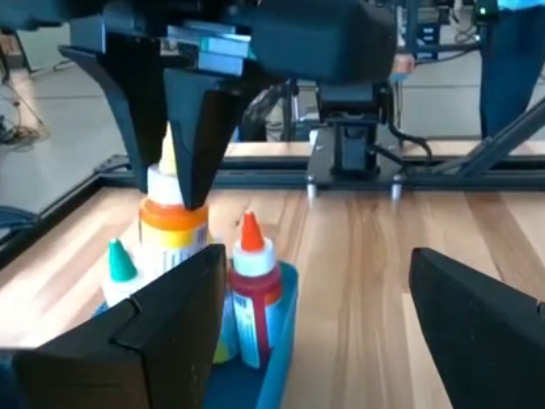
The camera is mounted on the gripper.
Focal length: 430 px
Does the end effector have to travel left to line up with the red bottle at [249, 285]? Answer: Yes
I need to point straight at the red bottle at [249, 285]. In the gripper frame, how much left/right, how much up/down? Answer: It's 1.4 in left and 3.7 in down in the gripper's frame.
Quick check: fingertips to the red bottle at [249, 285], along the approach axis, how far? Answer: About 5.6 in along the axis.
